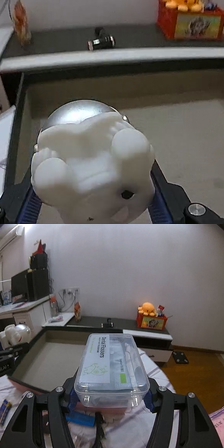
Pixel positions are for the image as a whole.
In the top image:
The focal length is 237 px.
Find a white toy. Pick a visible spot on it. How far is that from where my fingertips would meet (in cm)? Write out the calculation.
Where the fingertips would meet: pixel (91, 165), depth ≈ 13.1 cm
White toy: pixel (93, 173), depth ≈ 7.8 cm
Ahead = object depth − fingertip depth = 7.8 − 13.1 = -5.3 cm
Right of the fingertips ≈ 0.1 cm
Down from the fingertips ≈ -1.1 cm
Straight-line distance = √(ahead² + right² + down²) = √((-5.3)² + 0.1² + (-1.1)²) = 5.4 cm
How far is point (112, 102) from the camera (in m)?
0.306
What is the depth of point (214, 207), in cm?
19.0
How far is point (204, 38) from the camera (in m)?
1.094
